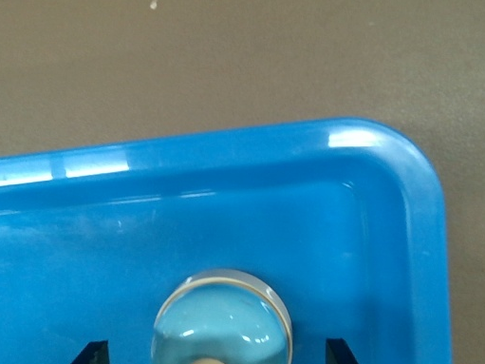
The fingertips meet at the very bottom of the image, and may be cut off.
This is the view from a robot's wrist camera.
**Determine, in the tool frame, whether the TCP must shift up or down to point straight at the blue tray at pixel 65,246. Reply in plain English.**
To aim directly at the blue tray at pixel 65,246, the end effector must shift, in its own frame, up.

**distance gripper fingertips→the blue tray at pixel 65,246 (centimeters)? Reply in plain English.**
The blue tray at pixel 65,246 lies roughly 9.0 centimetres from the fingertips.

